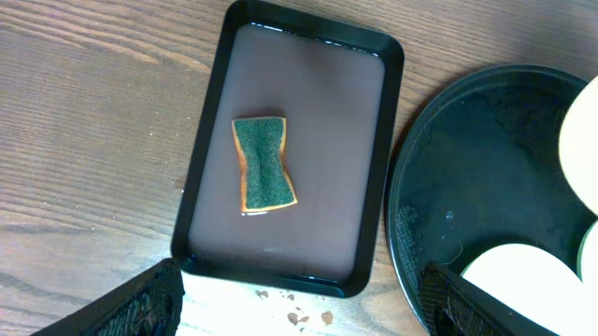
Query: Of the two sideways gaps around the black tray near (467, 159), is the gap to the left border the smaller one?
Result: no
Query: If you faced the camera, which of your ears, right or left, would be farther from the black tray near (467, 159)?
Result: right
